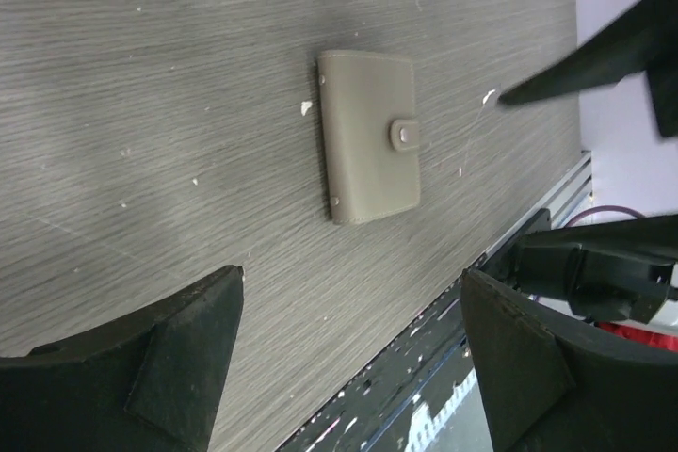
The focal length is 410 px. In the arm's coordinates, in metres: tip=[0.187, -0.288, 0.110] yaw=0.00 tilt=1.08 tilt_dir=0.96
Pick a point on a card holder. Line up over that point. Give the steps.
Card holder: pixel (373, 137)
Where the gripper would land: (220, 255)
Error right in the image ≈ 0.091 m
Error up in the image ≈ 0.069 m
Image right, in the arm's axes = (cos(yaw), sin(yaw)) = (cos(0.00), sin(0.00)) = (1.000, 0.000)
Image up, in the arm's axes = (-sin(yaw), cos(yaw)) = (0.000, 1.000)
Move = error right * image right + error up * image up = 0.091 * (1.000, 0.000) + 0.069 * (0.000, 1.000) = (0.091, 0.069) m
Goal = tip + move = (0.187, -0.288) + (0.091, 0.069) = (0.278, -0.219) m
Length of the move = sqrt(0.091^2 + 0.069^2) = 0.114 m
Lined up to begin with (within 0.02 m)? 0.114 >= 0.02, so no
